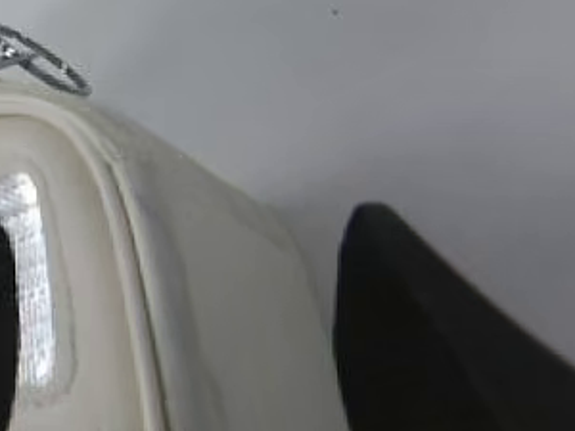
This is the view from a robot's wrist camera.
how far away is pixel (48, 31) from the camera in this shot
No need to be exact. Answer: 32 cm
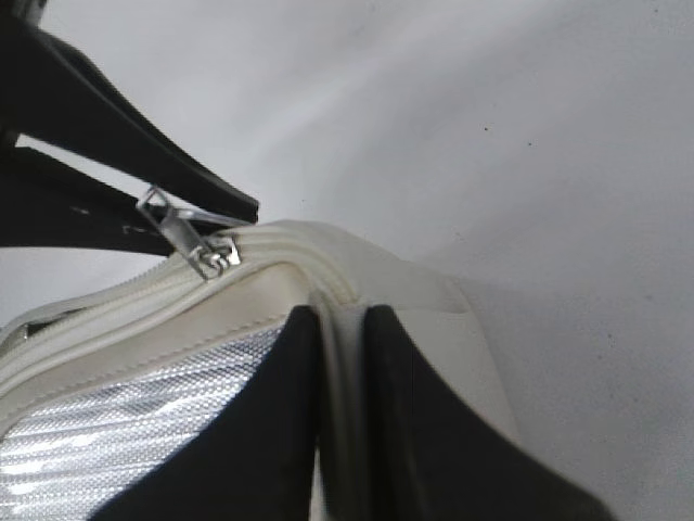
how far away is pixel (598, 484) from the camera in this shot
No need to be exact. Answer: 17 cm
